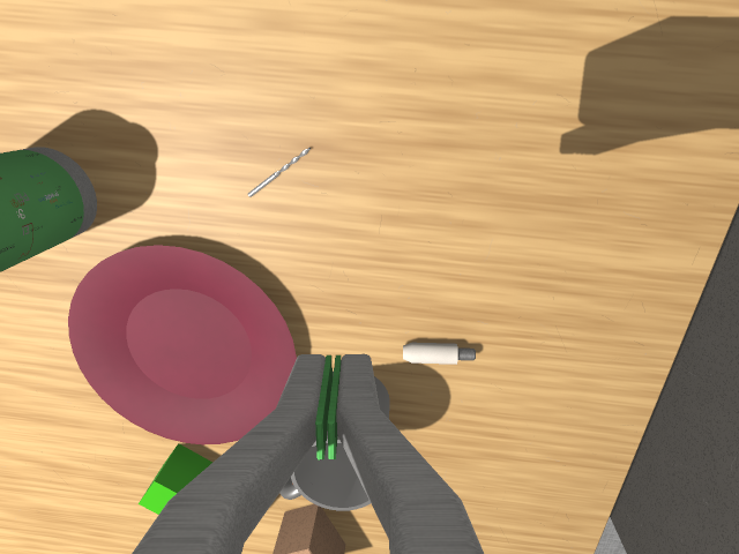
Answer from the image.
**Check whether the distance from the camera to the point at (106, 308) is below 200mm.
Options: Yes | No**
No

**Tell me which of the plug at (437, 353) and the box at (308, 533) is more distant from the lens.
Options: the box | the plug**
the box

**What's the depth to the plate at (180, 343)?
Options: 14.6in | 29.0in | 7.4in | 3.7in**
14.6in

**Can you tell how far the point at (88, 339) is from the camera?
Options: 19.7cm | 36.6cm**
36.6cm

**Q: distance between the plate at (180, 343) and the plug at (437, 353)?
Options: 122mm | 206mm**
206mm

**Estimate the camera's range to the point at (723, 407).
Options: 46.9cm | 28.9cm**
46.9cm

